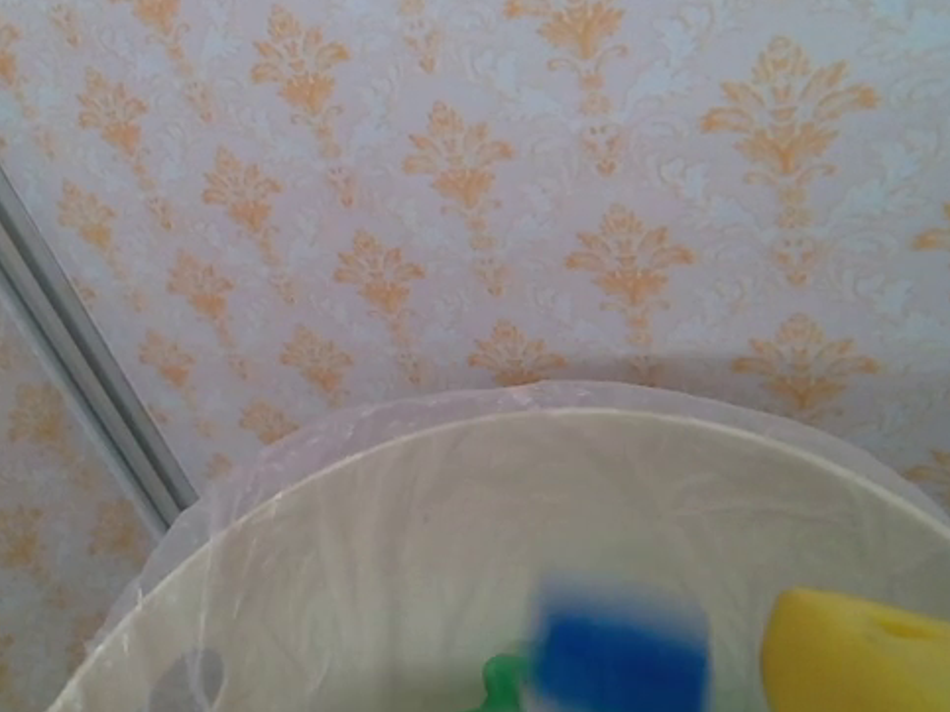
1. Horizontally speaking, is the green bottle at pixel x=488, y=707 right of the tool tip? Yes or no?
yes
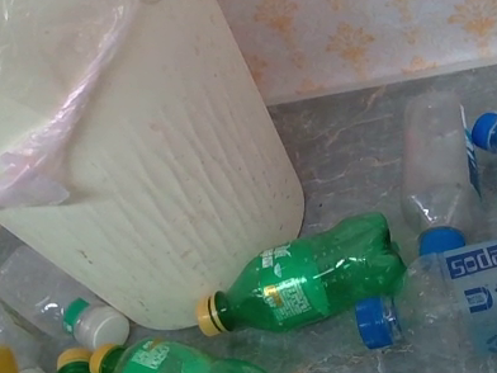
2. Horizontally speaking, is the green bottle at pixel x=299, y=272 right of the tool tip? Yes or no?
yes
